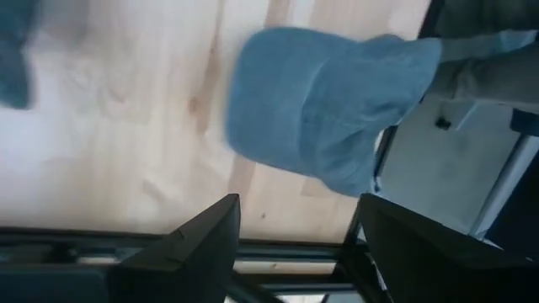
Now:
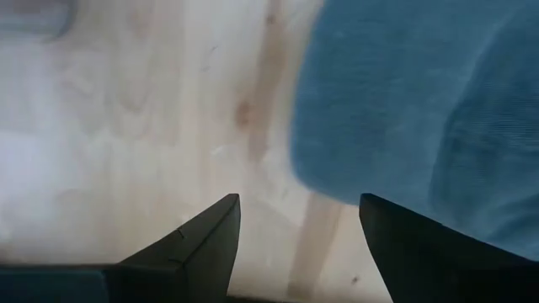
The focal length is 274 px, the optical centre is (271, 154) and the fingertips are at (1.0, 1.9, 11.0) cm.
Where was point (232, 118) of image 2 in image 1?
[186, 107]
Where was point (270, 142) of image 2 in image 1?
[210, 123]
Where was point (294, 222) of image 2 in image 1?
[225, 176]
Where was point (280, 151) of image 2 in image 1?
[216, 128]
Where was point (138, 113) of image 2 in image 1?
[120, 101]
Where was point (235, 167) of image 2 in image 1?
[187, 139]
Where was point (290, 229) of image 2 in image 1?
[222, 181]
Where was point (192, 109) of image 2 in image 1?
[159, 101]
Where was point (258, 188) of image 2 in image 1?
[201, 153]
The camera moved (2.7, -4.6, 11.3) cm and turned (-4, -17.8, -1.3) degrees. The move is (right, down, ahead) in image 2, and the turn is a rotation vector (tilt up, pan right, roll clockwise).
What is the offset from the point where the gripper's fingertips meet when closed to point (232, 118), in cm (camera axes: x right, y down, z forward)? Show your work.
Match in image 1: (186, 107)
Lens distortion: small
Corrected for the turn = (186, 107) rotated by (4, 17.8, 1.3) degrees = (274, 89)
Disparity in x = 274 - 232 = 42 px
Pixels from centre = 274 - 271 = 3 px
Depth = (focal length * move right - pixels from centre * move ahead) / disparity = (274 * 2.7 - 3 * 11.3) / 42 = (739.8 - 33.9) / 42 = 705.9 / 42 = 16.8 cm
Right of the camera = (x - centre x) * depth / focal length = (232 - 271) * 16.8 / 274 = -2.4 cm
Down from the camera = (y - centre y) * depth / focal length = (118 - 154) * 16.8 / 274 = -2.2 cm
From the fingertips = (right, down, depth) - fingertips = (-2.4, -2.2, 16.8) - (1.0, 1.9, 11.0) = (-3.4, -4.1, 5.8) cm
Between the fingers? no
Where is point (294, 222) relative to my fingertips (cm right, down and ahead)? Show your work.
Match in image 1: (225, 176)
Lens distortion: small
Corrected for the turn = (225, 176) rotated by (4, 17.8, 1.3) degrees = (311, 157)
Disparity in y = 157 - 222 = -65 px
Pixels from centre = 157 - 154 = 3 px
Depth = (focal length * move down - pixels from centre * move ahead) / disparity = (274 * (-4.6) - 3 * 11.3) / (-65) = (-1260.4 - 33.9) / (-65) = -1294.3 / (-65) = 19.9 cm
Right of the camera = (x - centre x) * depth / focal length = (294 - 271) * 19.9 / 274 = 1.7 cm
Down from the camera = (y - centre y) * depth / focal length = (222 - 154) * 19.9 / 274 = 4.9 cm
From the fingertips = (right, down, depth) - fingertips = (1.7, 4.9, 19.9) - (1.0, 1.9, 11.0) = (0.7, 3.0, 8.9) cm
Between the fingers? no
